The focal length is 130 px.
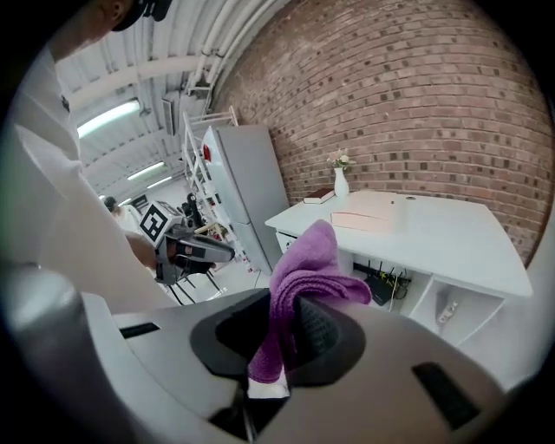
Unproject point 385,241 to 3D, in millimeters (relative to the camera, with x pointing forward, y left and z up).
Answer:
(392, -379, -70)

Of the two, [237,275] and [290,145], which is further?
[237,275]

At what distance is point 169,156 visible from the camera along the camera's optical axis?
3.194 metres

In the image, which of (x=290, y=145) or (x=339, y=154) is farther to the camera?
(x=290, y=145)

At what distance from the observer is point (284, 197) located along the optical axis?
1.410m

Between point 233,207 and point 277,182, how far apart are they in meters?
0.519

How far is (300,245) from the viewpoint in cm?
11.6

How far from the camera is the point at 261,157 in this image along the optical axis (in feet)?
3.866

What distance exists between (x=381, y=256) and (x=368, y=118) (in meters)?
0.831

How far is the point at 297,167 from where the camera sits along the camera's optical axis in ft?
4.018

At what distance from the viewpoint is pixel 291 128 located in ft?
3.454

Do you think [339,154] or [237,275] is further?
[237,275]

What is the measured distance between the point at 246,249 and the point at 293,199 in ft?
2.694

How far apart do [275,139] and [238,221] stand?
0.948 meters

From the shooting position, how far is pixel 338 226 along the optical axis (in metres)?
0.566

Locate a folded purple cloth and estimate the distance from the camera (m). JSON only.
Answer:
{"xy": [303, 264], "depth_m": 0.109}

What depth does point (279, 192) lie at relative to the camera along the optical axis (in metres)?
1.363

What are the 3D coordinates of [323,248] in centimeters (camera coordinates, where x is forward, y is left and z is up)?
(11.4, -4.0, -2.4)
